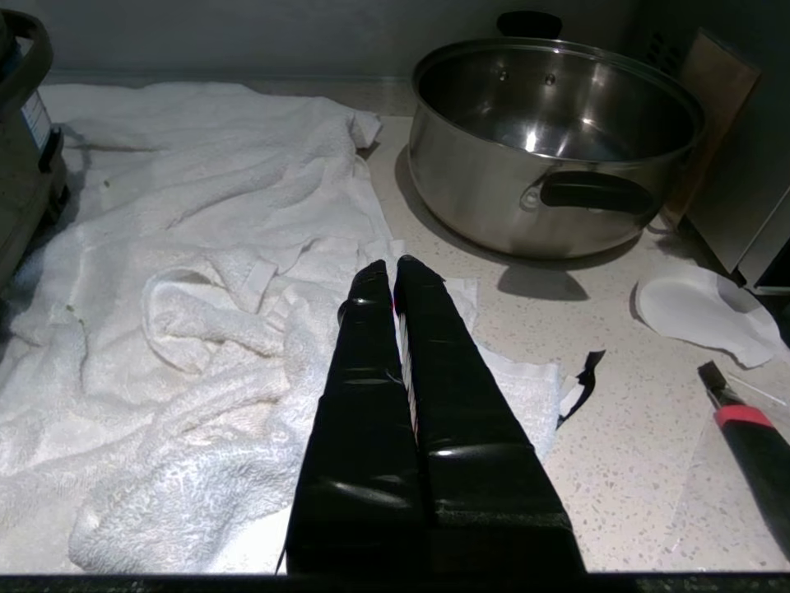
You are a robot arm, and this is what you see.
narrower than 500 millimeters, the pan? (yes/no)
yes
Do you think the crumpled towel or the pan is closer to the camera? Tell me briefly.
The closer one is the crumpled towel.
